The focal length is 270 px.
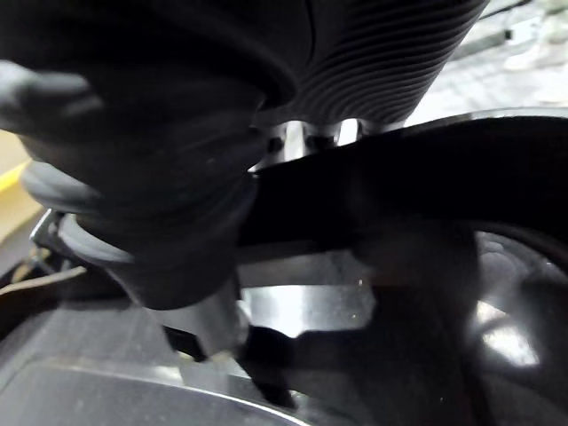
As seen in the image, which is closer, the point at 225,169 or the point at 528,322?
the point at 225,169

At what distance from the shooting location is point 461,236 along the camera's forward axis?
9.1cm

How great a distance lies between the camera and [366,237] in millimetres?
101

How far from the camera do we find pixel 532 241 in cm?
8.3

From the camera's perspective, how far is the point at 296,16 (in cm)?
4.4

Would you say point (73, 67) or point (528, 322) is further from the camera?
point (528, 322)

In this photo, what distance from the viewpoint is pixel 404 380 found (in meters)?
0.07

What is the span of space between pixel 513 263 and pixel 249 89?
0.297 feet

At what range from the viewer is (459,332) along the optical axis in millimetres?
74

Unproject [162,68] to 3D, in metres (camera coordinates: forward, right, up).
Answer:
(0.037, -0.016, 0.021)

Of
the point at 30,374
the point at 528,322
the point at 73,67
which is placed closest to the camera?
the point at 73,67

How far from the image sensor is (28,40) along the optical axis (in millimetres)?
33

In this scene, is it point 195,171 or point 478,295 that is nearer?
point 195,171

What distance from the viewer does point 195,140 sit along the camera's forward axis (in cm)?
4.3

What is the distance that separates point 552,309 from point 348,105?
0.253ft

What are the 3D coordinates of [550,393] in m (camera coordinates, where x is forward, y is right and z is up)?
(0.060, 0.063, -0.039)

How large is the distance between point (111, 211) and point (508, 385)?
95 mm

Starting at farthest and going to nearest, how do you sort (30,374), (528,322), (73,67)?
(30,374) → (528,322) → (73,67)

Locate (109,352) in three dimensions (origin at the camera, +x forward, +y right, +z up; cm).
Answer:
(11.4, -7.1, -5.5)

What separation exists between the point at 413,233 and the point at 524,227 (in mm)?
32

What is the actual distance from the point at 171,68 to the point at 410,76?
0.06 m

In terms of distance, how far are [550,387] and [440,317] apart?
26 millimetres

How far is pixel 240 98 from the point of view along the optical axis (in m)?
0.05
